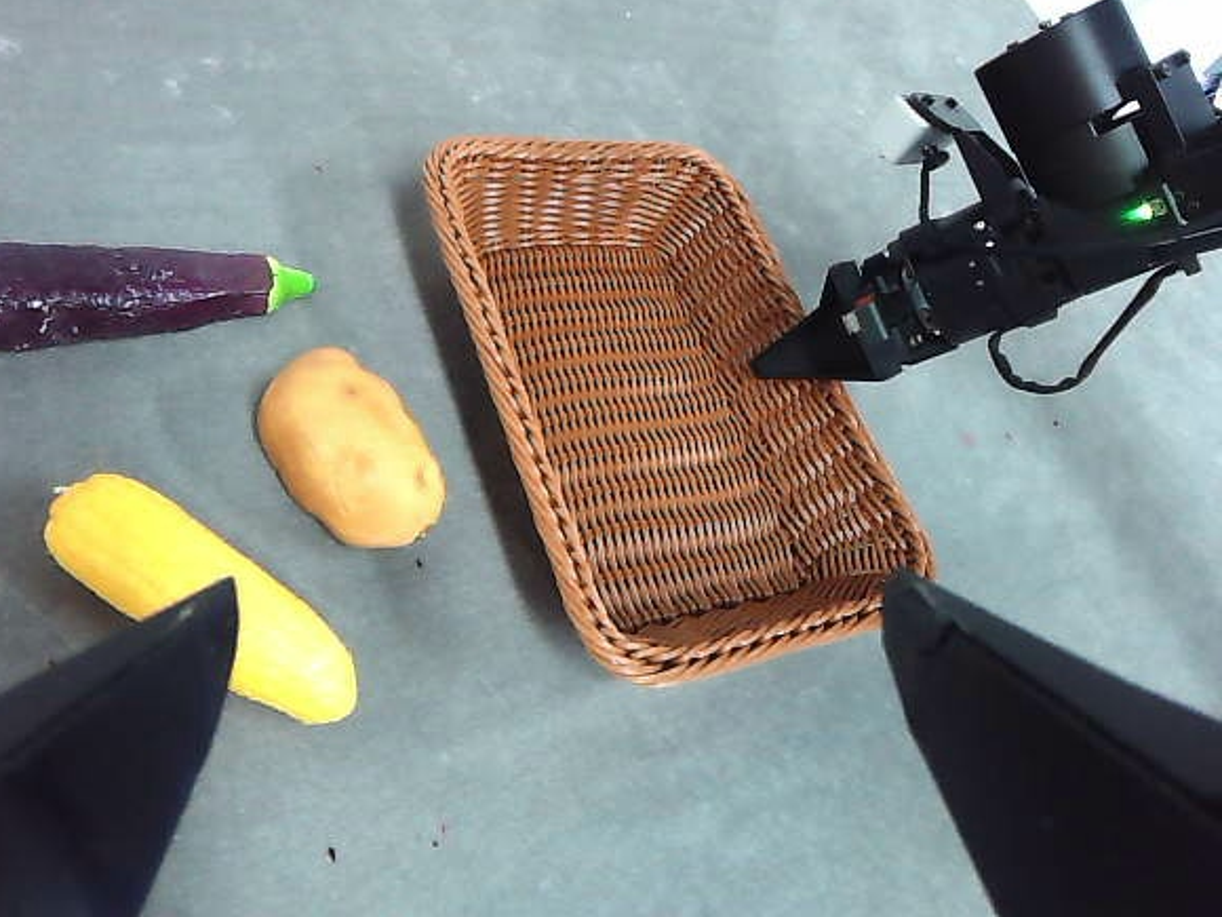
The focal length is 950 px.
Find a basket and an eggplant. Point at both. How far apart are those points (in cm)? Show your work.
Basket: at (673, 603), depth ≈ 46.2 cm
Eggplant: at (83, 296), depth ≈ 40.8 cm
Difference in the image plane ≈ 29.3 cm
Depth difference = 46.2 - 40.8 = 5.4 cm
Straight-line distance = √(difference in the image plane² + depth difference²) = √(29.3² + 5.4²) = 29.8 cm
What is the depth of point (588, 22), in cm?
70.9
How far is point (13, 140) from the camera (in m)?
0.473
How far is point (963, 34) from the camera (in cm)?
92.7
